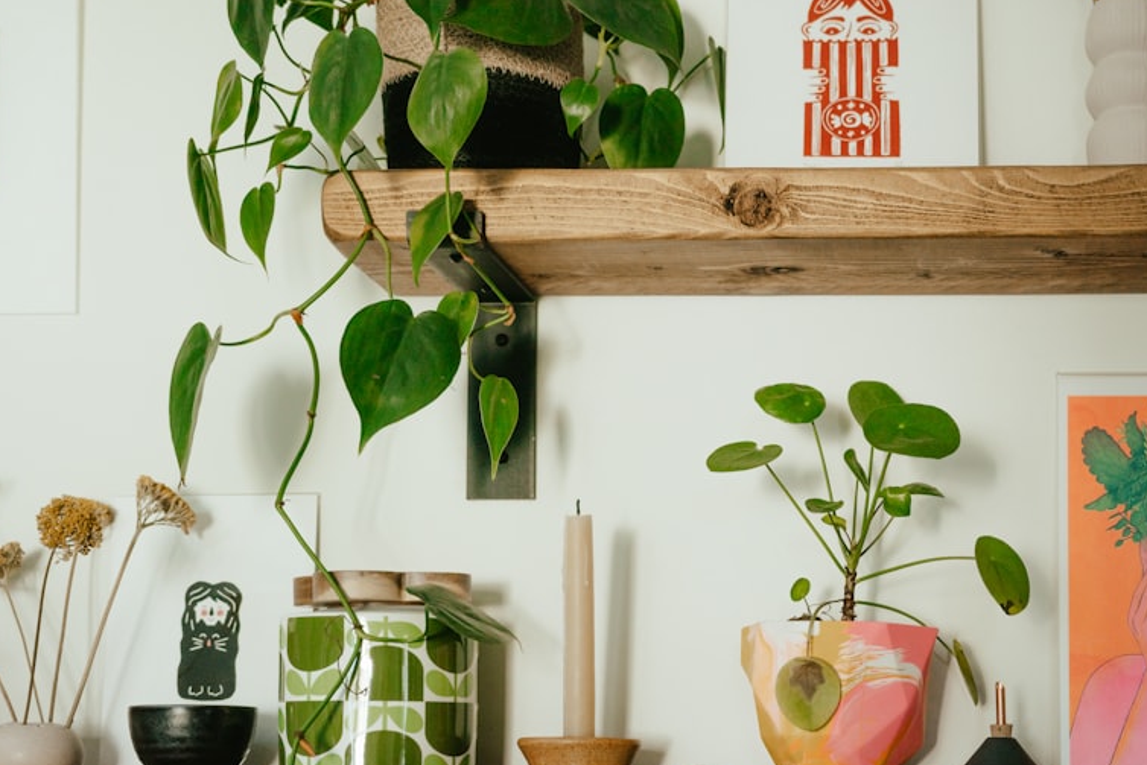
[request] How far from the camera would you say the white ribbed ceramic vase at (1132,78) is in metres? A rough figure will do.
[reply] I'd say 1.7 m.
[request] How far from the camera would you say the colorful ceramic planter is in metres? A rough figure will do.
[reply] I'd say 1.6 m.
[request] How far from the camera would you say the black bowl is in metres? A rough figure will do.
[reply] I'd say 1.7 m.
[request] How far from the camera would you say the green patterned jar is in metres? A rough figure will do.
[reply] I'd say 1.6 m.
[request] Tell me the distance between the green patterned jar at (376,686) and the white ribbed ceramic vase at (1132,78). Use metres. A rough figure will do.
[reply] Estimated: 0.7 m.
